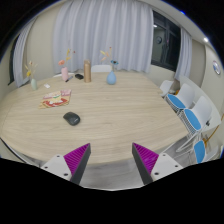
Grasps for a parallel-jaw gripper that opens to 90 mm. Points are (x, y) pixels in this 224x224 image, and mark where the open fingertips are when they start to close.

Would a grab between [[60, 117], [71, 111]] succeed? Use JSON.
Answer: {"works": false, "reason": "slips"}

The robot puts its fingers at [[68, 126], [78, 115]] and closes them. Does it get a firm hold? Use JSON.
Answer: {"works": true}

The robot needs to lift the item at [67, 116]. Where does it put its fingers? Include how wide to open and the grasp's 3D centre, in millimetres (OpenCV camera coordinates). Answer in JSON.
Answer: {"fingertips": [[69, 126], [80, 116]], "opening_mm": 83, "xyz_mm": [-185, 50, 408]}

